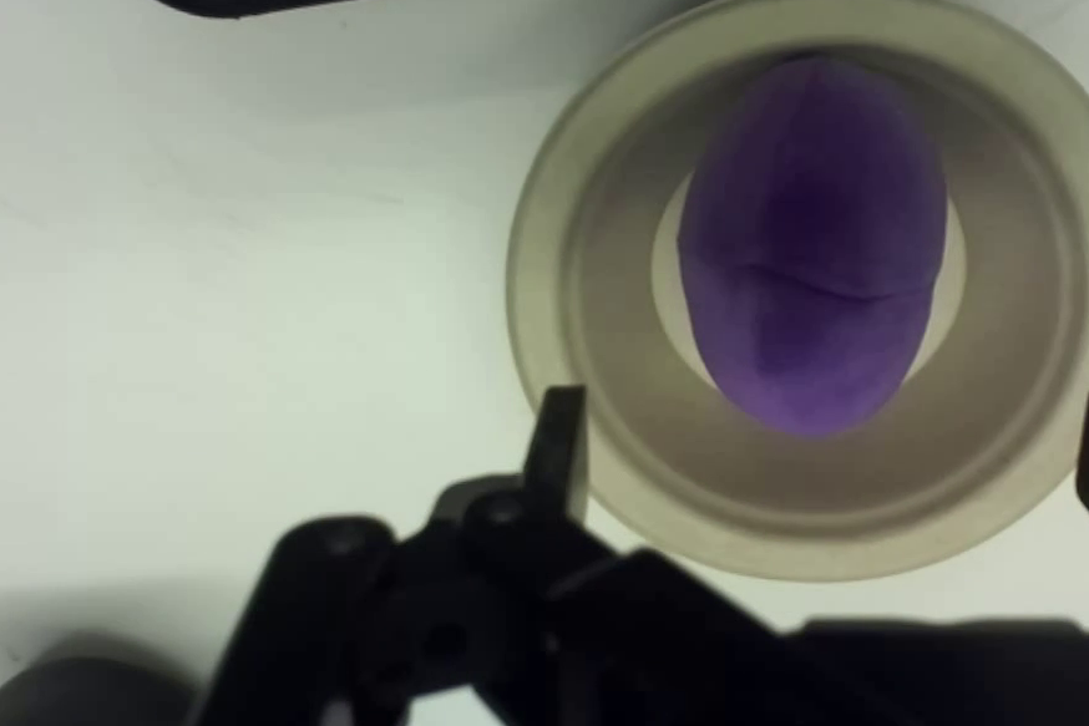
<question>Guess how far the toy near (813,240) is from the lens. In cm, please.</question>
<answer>around 18.9 centimeters</answer>
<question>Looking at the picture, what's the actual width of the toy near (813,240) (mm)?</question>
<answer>around 58 millimeters</answer>
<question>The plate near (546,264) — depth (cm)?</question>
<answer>around 24.3 centimeters</answer>
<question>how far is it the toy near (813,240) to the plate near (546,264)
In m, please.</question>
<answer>around 0.081 meters</answer>
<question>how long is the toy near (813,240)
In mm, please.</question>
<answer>around 83 millimeters</answer>
